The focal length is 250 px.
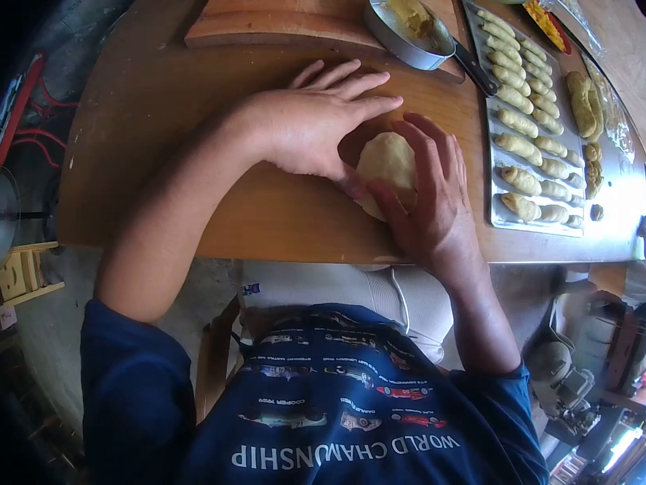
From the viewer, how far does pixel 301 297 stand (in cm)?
44.5

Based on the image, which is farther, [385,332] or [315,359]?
[385,332]

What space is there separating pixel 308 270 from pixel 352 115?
0.34m

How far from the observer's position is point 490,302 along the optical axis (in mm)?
221

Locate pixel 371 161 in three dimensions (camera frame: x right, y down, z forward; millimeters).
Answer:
(49, -86, 251)

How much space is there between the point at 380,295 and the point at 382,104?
0.36 meters

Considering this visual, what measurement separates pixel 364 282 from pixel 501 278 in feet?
3.89

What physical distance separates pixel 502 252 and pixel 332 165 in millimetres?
276

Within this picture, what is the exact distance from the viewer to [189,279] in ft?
3.44

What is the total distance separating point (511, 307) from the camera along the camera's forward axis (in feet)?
4.03

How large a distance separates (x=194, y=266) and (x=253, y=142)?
1.08 m

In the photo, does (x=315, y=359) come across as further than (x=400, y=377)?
No

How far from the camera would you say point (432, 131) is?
201 millimetres

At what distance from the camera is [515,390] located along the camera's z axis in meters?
0.22

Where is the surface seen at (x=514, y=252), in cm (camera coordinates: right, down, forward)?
(28.4, 1.5, 29.1)

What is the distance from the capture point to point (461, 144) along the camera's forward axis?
0.27 metres

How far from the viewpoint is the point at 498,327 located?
239mm

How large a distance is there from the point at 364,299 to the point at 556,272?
6.111ft

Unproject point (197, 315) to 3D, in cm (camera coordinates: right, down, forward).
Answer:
(-61.7, 34.4, 105.5)

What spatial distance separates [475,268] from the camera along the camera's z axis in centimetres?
20.9
